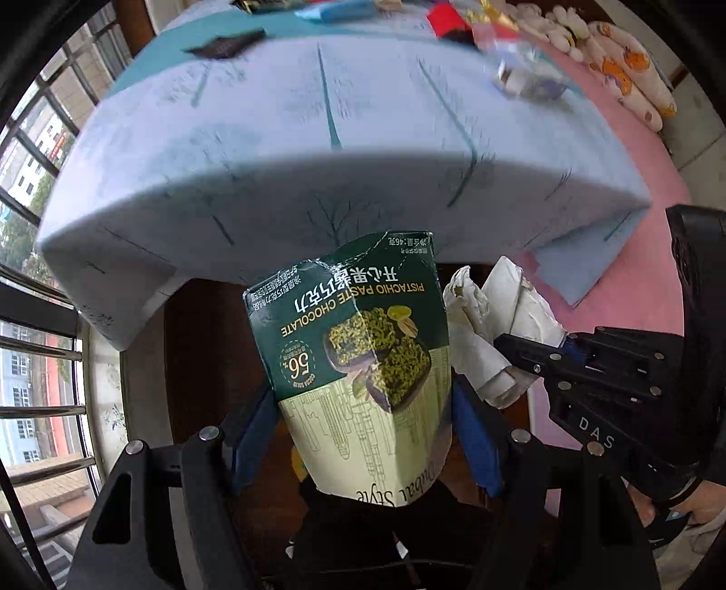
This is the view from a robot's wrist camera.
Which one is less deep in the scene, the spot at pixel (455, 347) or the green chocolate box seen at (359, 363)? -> The green chocolate box seen at (359, 363).
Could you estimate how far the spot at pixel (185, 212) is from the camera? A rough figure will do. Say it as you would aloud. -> Fourteen centimetres.
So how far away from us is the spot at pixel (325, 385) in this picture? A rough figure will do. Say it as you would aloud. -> Nine centimetres.
